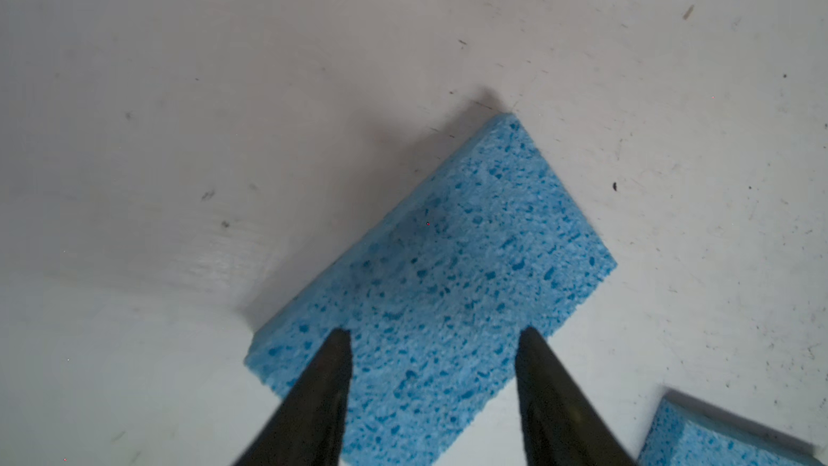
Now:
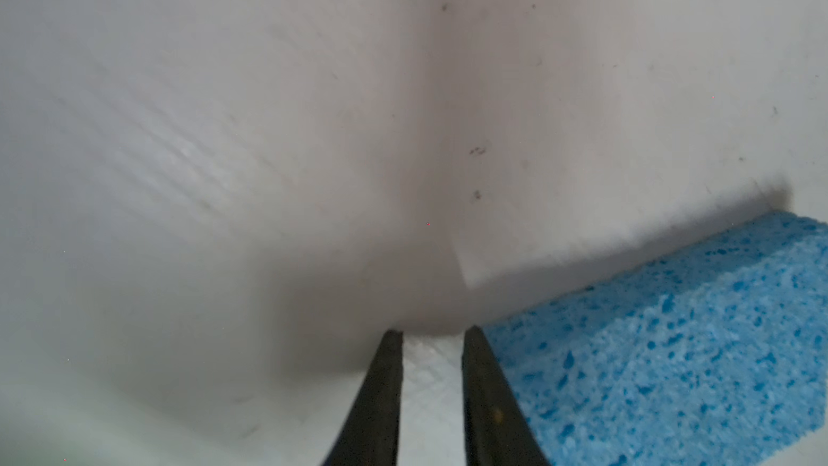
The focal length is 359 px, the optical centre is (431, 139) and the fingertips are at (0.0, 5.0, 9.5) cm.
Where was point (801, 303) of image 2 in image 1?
[515, 185]
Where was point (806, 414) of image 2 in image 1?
[589, 265]
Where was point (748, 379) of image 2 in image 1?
[503, 264]
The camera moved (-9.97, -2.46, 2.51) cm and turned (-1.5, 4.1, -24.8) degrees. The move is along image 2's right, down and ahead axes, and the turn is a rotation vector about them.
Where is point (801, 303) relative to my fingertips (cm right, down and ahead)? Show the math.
In image 1: (515, 185)
Lens distortion: small
Corrected for the turn = (515, 185) rotated by (1.5, -4.1, 24.8) degrees = (464, 200)
Parallax in x = 464 - 801 = -337 px
Pixels from centre = 464 - 431 = 33 px
Depth = (focal length · move right - pixels from centre · move ahead) / parallax = (359 · (-9.97) - 33 · 2.51) / (-337) = (-3579.23 - 82.83) / (-337) = -3662.06 / (-337) = 10.9 cm
Right of the camera ≈ 11.3 cm
Down from the camera ≈ 4.7 cm
From the fingertips = (right, down, depth) - fingertips = (11.3, 4.7, 10.9) - (0.0, 5.0, 9.5) = (11.3, -0.3, 1.4) cm
If I closed now, would that point be between the fingertips? no
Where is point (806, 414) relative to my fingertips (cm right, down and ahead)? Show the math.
In image 1: (589, 265)
Lens distortion: small
Corrected for the turn = (589, 265) rotated by (1.5, -4.1, 24.8) degrees = (496, 299)
Parallax in x = 496 - 806 = -310 px
Pixels from centre = 496 - 431 = 65 px
Depth = (focal length · move right - pixels from centre · move ahead) / parallax = (359 · (-9.97) - 65 · 2.51) / (-310) = (-3579.23 - 163.15) / (-310) = -3742.38 / (-310) = 12.1 cm
Right of the camera ≈ 12.7 cm
Down from the camera ≈ 8.7 cm
From the fingertips = (right, down, depth) - fingertips = (12.7, 8.7, 12.1) - (0.0, 5.0, 9.5) = (12.7, 3.7, 2.6) cm
If I closed now, would that point be between the fingertips? no
